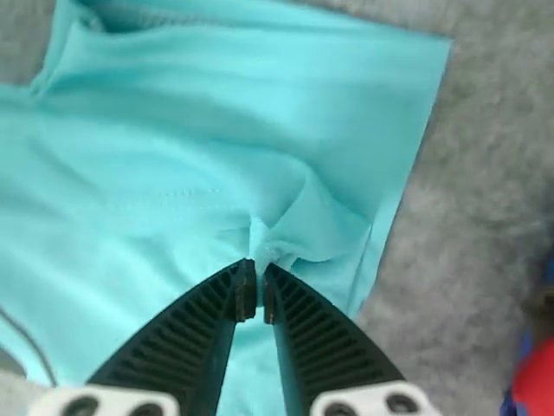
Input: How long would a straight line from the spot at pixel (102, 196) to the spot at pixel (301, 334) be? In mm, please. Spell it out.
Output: Ninety-two millimetres
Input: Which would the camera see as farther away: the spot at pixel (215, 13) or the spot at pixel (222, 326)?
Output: The spot at pixel (215, 13)
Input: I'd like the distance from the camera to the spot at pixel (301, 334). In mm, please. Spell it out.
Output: Ninety-seven millimetres
